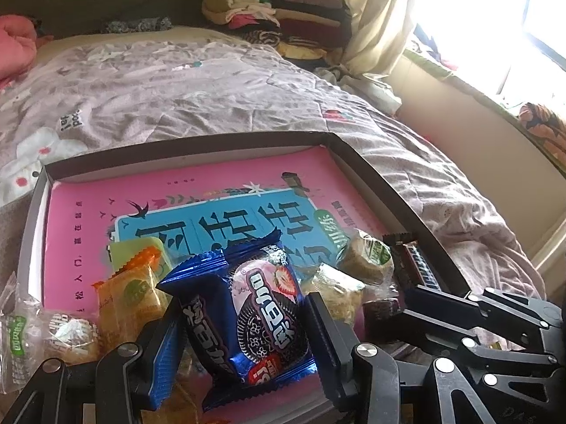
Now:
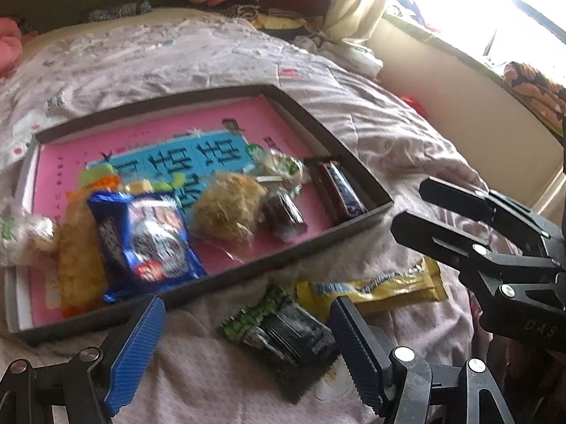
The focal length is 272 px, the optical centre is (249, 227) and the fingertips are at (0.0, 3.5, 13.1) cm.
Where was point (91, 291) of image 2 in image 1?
[173, 419]
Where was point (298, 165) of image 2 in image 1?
[387, 251]
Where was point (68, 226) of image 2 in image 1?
[108, 334]
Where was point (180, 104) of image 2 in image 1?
[231, 149]
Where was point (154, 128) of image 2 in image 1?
[199, 176]
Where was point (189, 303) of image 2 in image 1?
out of view
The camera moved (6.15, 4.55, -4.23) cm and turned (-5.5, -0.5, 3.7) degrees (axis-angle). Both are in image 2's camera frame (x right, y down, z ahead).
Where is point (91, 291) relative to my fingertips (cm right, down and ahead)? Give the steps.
In image 1: (173, 419)
Lens distortion: too large to triangulate
Depth ≈ 13.6 cm
Right of the camera ≈ -9.2 cm
Down from the camera ≈ 3.7 cm
Offset = (right, down, depth) - fingertips = (-9.2, 3.7, 13.6) - (0.0, 3.5, 13.1) = (-9.2, 0.2, 0.5) cm
Between the fingers? no
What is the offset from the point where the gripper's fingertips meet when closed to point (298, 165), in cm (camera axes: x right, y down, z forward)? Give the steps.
In image 1: (387, 251)
Lens distortion: too large to triangulate
Depth ≈ 22.3 cm
Right of the camera ≈ 4.1 cm
Down from the camera ≈ -5.3 cm
Offset = (right, down, depth) - fingertips = (4.1, -5.3, 22.3) - (0.0, 3.5, 13.1) = (4.1, -8.8, 9.2) cm
Between the fingers? no
